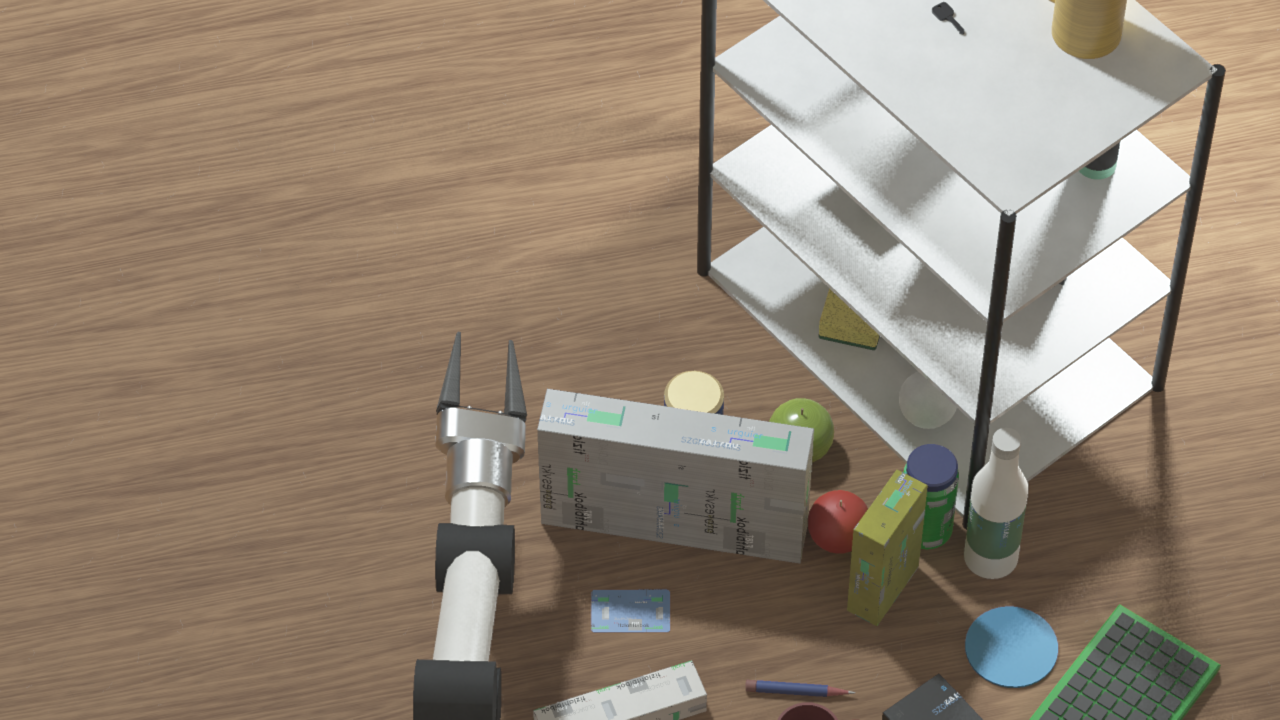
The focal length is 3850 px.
- the box at (886,547) camera depth (metres): 4.1
- lens-to-key at (946,14) distance (metres): 4.0
- the marker at (793,688) depth (metres): 4.2
- point (298,57) distance to camera (metres): 4.7
